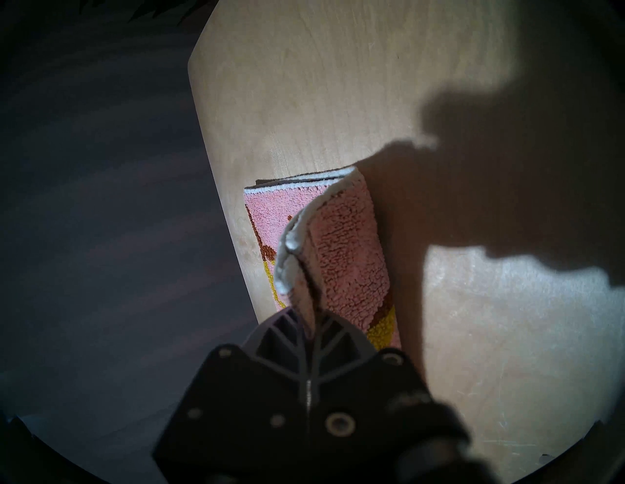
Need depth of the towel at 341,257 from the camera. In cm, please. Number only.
13
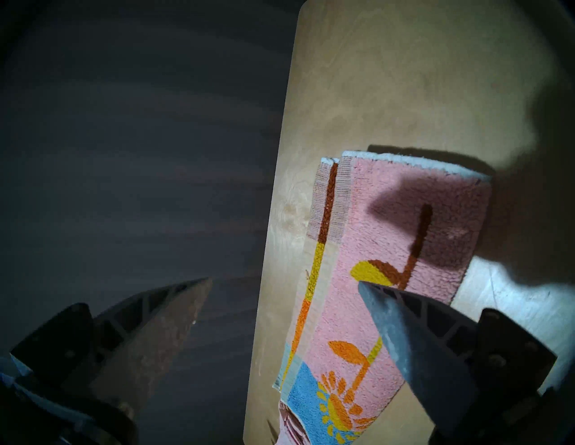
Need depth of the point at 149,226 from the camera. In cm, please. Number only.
77
